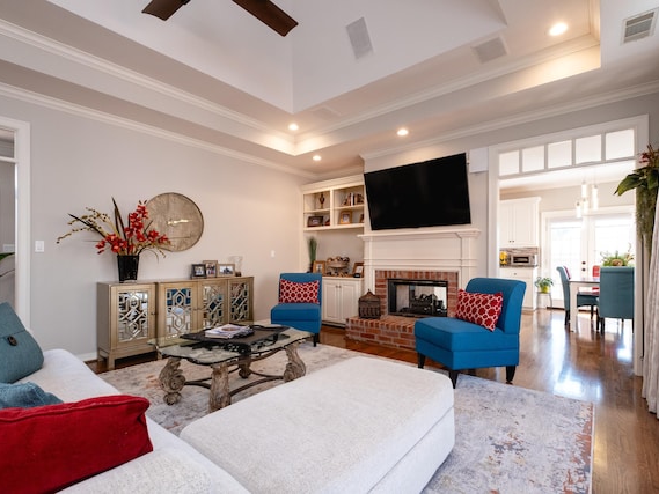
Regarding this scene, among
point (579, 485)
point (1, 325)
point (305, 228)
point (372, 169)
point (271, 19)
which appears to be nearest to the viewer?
point (579, 485)

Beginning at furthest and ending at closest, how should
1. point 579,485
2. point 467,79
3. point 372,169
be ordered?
point 372,169
point 467,79
point 579,485

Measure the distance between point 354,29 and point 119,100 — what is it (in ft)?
8.02

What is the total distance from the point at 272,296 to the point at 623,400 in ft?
14.3

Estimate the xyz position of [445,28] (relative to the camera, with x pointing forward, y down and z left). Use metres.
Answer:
(2.93, -1.95, -1.04)

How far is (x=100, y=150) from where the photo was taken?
12.2 feet

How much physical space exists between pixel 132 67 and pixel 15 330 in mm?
2573

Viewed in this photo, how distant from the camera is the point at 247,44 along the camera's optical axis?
3.54 m

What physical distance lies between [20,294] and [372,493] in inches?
143

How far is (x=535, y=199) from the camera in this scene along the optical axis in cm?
698

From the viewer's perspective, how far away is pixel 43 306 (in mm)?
3324

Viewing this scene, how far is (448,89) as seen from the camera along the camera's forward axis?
11.7 ft

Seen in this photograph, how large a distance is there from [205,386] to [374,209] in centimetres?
328

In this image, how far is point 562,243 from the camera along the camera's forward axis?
7.08 m

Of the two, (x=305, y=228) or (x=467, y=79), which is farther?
(x=305, y=228)

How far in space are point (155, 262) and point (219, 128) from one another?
180cm

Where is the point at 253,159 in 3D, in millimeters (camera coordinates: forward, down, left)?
(5176, -1359, 1170)

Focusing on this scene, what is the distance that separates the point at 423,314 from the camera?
453 cm

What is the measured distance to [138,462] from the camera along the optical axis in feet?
2.57

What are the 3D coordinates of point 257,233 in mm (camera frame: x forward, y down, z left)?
(5276, -219, 1121)

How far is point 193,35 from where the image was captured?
319cm

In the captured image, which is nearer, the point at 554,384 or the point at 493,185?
the point at 554,384
